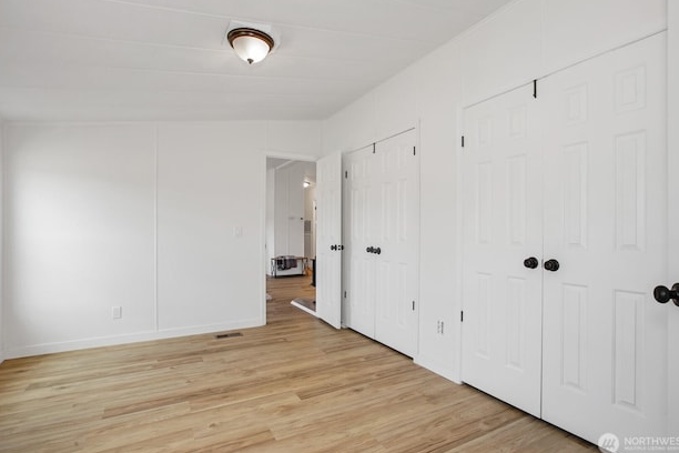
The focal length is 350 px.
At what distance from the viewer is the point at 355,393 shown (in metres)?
2.61

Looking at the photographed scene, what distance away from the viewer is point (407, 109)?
10.7 feet

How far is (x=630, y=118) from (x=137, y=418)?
3.33 metres

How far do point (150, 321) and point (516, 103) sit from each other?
4.09 m

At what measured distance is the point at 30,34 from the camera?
2.10 meters

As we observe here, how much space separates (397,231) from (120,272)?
2982 millimetres

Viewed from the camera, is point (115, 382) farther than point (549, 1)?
Yes

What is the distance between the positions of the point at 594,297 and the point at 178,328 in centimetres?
395

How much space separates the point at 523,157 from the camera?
225 centimetres

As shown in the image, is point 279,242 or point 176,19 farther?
point 279,242

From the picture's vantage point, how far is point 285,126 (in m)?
4.61

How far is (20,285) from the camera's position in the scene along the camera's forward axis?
351cm

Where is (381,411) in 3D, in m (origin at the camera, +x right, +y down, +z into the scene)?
(0.28, 1.22, 2.35)

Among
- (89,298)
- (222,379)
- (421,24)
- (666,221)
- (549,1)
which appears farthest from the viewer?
(89,298)

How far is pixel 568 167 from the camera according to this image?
6.53 ft

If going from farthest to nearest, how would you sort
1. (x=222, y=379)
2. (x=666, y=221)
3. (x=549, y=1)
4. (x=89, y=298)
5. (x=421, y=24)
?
(x=89, y=298) → (x=222, y=379) → (x=421, y=24) → (x=549, y=1) → (x=666, y=221)

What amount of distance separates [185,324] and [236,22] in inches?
128

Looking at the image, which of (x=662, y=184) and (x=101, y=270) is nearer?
(x=662, y=184)

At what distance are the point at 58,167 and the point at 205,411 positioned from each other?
9.65 ft

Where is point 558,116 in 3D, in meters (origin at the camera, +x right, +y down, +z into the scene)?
(1.28, -0.65, 2.05)

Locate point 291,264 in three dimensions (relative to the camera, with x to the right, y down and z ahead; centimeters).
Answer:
(-114, 91, 846)

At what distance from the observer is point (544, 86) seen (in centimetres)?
213

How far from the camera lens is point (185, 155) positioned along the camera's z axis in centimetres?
412
